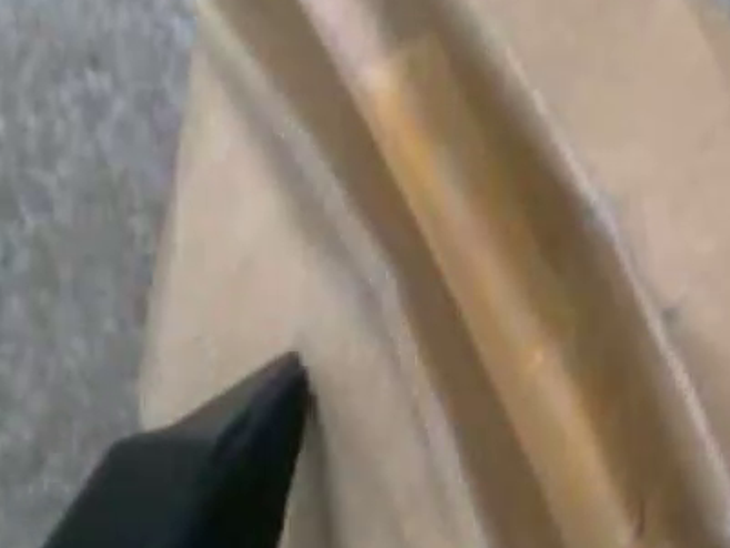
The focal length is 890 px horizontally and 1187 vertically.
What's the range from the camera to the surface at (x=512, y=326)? approximately 13.1 cm
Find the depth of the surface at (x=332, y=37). approximately 14.7 cm
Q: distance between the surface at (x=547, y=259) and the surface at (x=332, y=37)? approximately 4.3 cm
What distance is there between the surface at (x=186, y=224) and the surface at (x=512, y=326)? approximately 5.4 cm
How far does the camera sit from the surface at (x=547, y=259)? approximately 13.2 cm
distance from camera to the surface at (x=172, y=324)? approximately 14.8 cm
